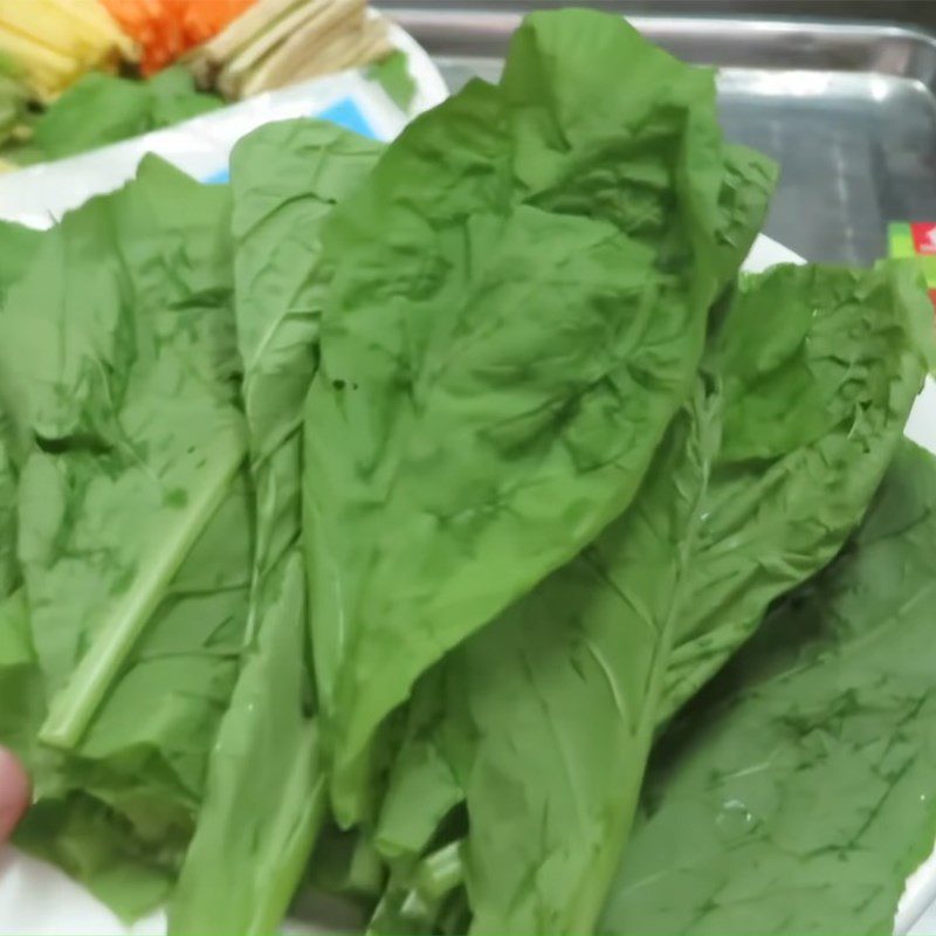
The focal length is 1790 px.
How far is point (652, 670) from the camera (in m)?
0.395
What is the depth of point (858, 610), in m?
0.452
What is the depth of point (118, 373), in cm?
43.3
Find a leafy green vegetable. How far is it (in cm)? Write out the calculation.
Pixel: (503, 350)
Edge pixels: (339, 818), (632, 34)
Apparent size = sqrt((632 - 339)^2 + (818 - 34)^2) = 837 px
Physical size: about 18.5 cm
Distance = focal length * physical size / apparent size = 1790 * 18.5 / 837 = 39.6 cm
